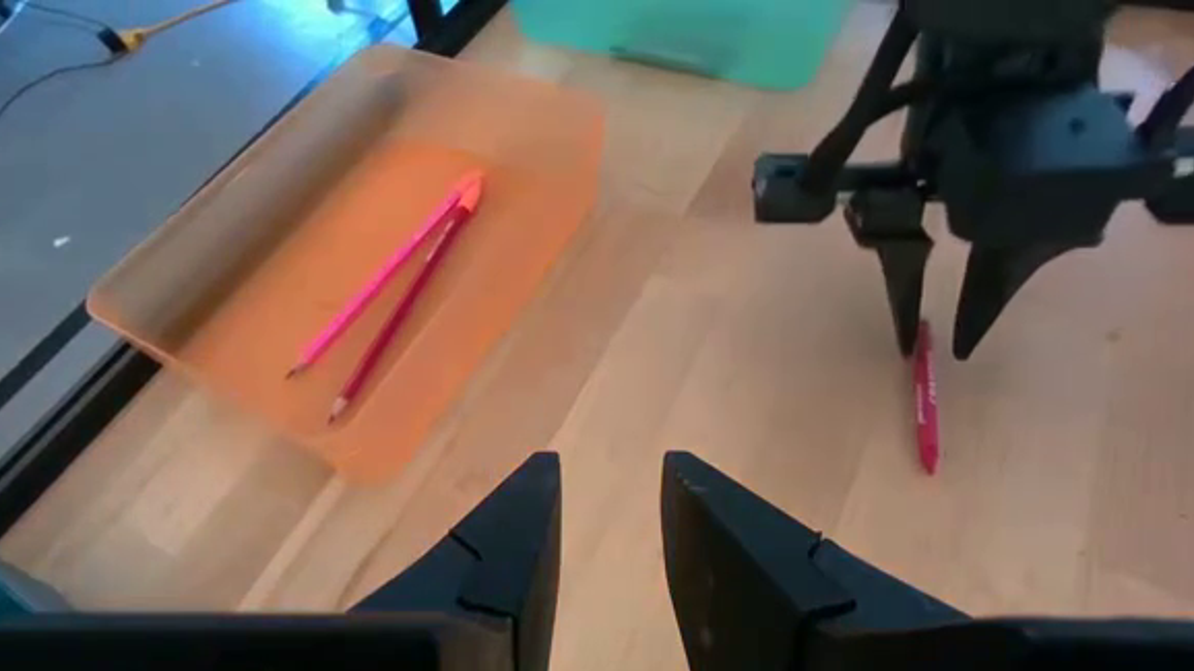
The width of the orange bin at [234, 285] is 25.5 cm.
